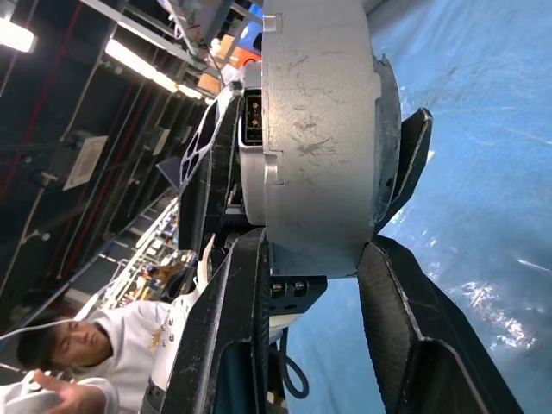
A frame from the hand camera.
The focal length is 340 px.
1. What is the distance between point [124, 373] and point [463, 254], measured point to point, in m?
1.072 m
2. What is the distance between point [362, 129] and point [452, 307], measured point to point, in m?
0.041 m
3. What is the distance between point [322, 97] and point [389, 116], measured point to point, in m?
0.019 m
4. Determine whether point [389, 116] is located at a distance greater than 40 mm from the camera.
yes
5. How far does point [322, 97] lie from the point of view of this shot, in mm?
78 mm
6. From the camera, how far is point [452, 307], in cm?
6.6 cm
